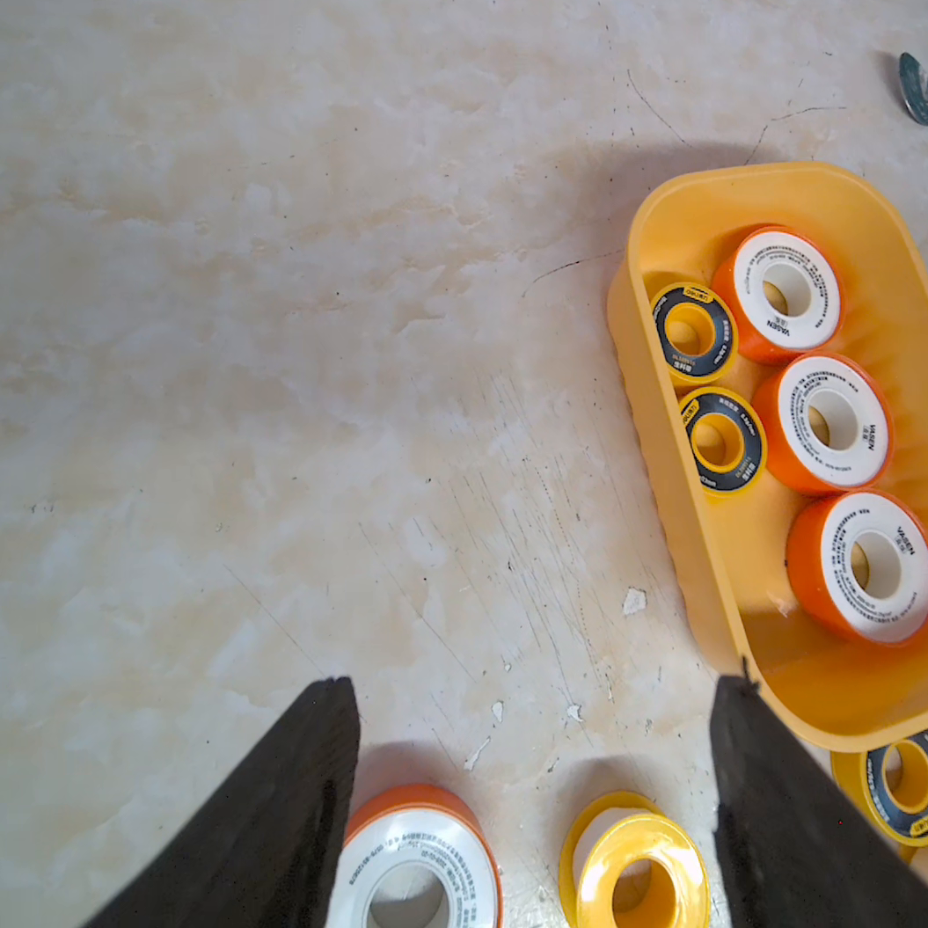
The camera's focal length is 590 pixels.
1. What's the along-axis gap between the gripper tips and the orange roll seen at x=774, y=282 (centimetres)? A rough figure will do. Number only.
27
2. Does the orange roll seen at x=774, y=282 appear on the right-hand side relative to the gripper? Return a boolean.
True
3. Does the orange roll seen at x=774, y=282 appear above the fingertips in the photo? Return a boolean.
True
